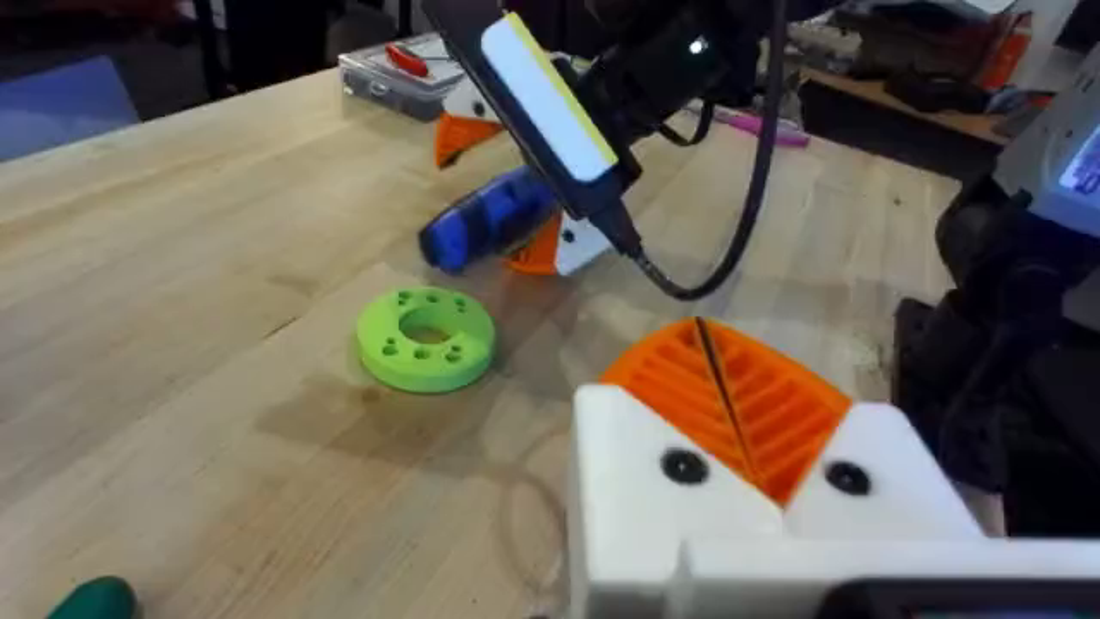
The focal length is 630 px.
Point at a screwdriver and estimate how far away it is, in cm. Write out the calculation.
Position in the image: (487, 219)
Opposite edges: (469, 195), (503, 251)
Size in the image = sqrt((503 - 469)^2 + (251 - 195)^2) = 66 px
Actual size ≈ 5.1 cm
Depth = focal length * actual size / size in the image = 630 * 5.1 / 66 = 48.7 cm
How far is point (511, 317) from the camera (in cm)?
45.6
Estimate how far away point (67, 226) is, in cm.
45.9
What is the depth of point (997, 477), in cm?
37.8
